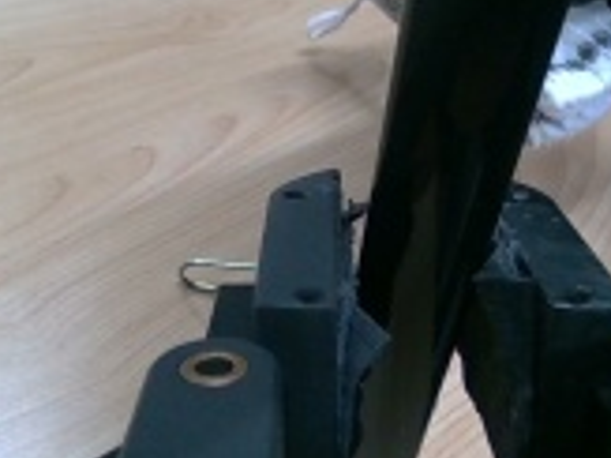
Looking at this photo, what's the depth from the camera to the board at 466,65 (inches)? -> Roughly 3.0 inches.
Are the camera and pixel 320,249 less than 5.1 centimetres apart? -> no
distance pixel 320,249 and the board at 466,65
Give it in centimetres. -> They're about 2.8 centimetres apart.
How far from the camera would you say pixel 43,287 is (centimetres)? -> 28.4 centimetres, roughly.
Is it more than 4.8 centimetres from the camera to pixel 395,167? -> yes
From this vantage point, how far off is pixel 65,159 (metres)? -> I'd estimate 0.323 metres.
